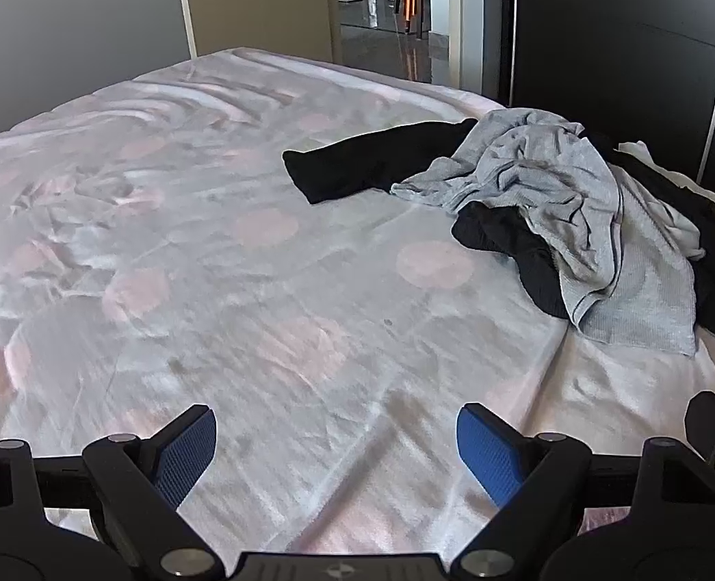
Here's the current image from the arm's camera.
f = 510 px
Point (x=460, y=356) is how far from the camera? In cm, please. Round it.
38 centimetres
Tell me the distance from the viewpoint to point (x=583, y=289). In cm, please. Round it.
38 centimetres
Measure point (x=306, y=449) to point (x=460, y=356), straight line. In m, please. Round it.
0.14 metres
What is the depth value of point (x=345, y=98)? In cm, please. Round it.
83 centimetres
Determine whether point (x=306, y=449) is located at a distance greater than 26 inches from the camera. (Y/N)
N
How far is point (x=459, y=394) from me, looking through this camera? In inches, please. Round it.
14 inches
